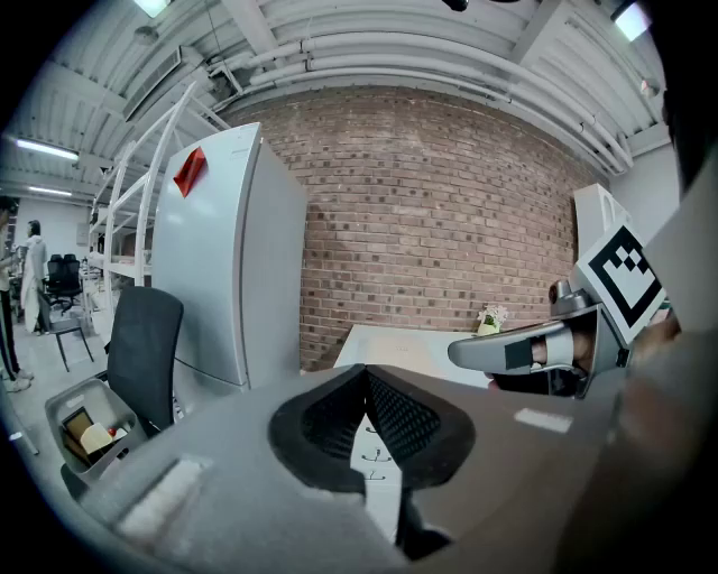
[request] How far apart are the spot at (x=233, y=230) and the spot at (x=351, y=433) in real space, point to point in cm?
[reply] 51.6 cm.
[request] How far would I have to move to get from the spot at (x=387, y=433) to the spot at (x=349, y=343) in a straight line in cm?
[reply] 67.6 cm.
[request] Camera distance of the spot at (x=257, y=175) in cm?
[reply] 43.5 cm.
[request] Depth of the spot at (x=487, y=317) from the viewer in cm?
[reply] 80.6 cm.
